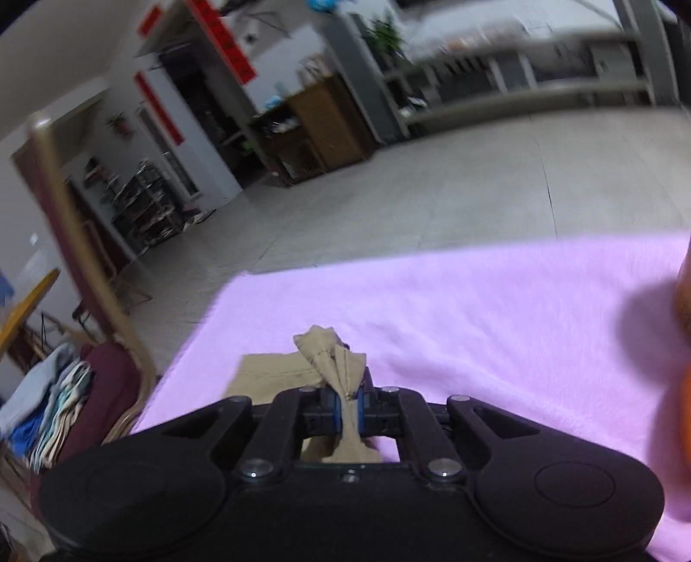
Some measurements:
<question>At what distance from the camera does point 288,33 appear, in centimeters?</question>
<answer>The depth of point 288,33 is 172.0 centimeters.</answer>
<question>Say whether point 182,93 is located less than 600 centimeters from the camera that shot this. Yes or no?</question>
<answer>Yes</answer>
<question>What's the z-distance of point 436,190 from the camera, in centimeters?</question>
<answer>Point 436,190 has a depth from the camera of 127.3 centimeters.</answer>
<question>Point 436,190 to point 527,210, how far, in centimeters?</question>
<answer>The actual distance between point 436,190 and point 527,210 is close to 45.1 centimeters.</answer>
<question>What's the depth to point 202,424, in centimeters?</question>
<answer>From the lens, point 202,424 is about 7.3 centimeters away.</answer>
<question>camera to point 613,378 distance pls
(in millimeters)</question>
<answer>The distance between the lens and point 613,378 is 150 millimeters.</answer>
